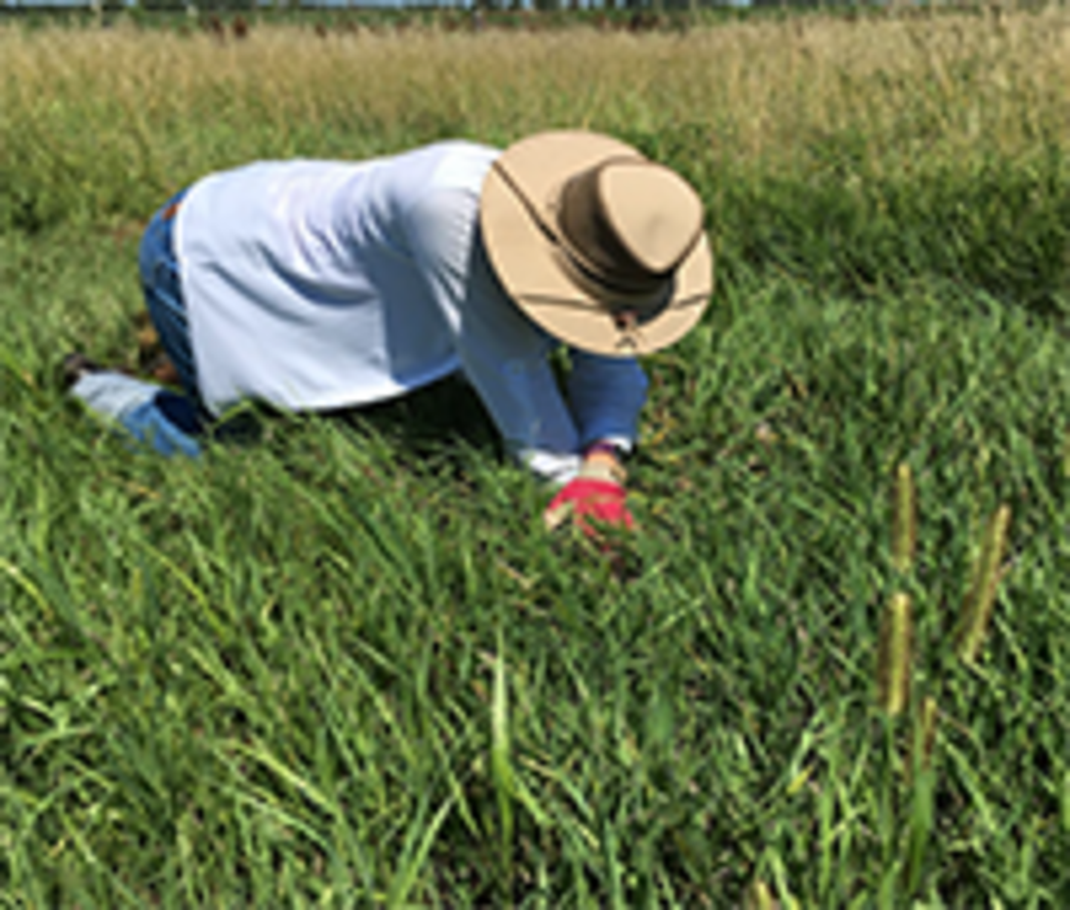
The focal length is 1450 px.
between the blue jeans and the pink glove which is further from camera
Looks like the blue jeans.

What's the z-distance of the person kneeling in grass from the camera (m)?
It's roughly 2.06 meters from the lens.

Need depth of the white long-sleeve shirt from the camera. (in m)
Looks like 2.10 meters.

